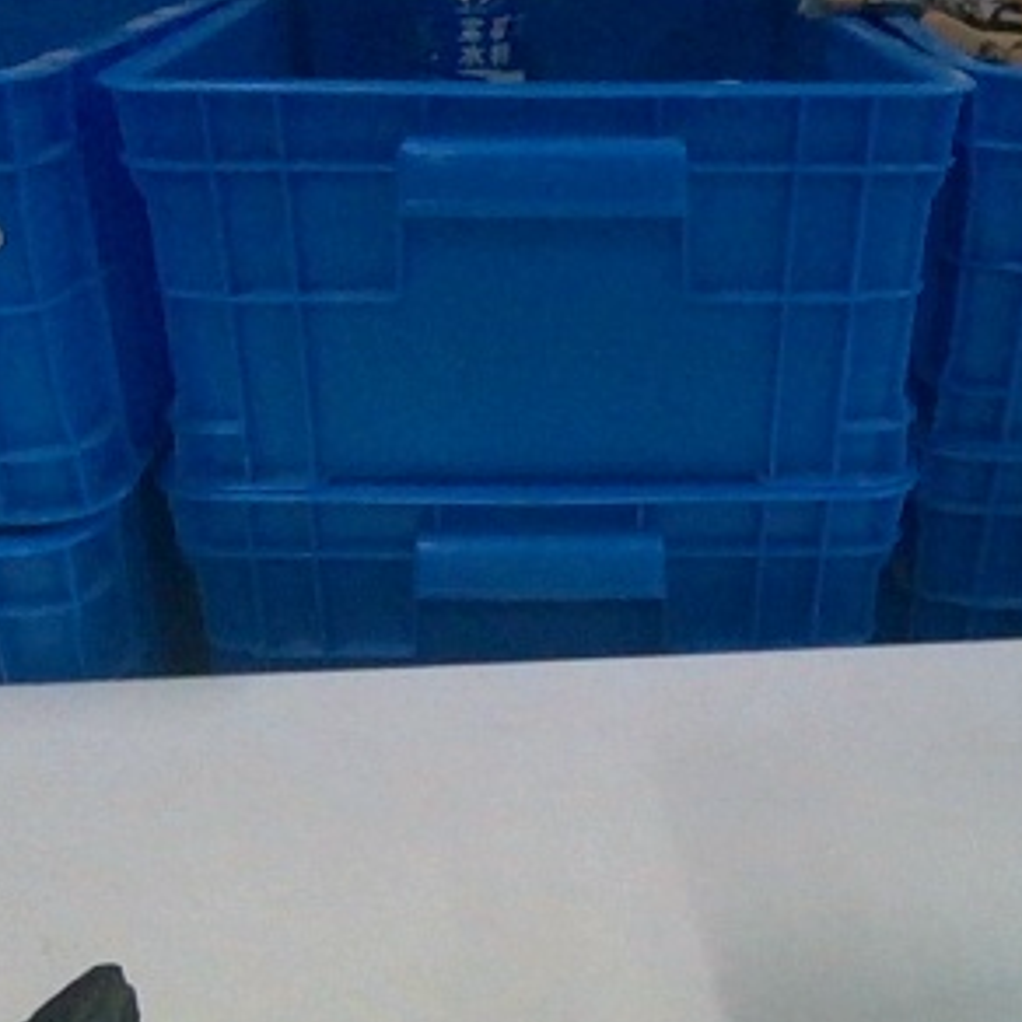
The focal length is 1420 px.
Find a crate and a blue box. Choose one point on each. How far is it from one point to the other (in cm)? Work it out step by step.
Crate: pixel (631, 264), depth ≈ 53.0 cm
Blue box: pixel (414, 575), depth ≈ 57.9 cm
Difference across the image ≈ 14.4 cm
Depth difference = 57.9 − 53.0 = 4.9 cm
Total distance = √(difference across the image² + depth difference²) = √(14.4² + 4.9²) = 15.2 cm
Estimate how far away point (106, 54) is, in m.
0.506
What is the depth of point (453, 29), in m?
0.791
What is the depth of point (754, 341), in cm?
55.1
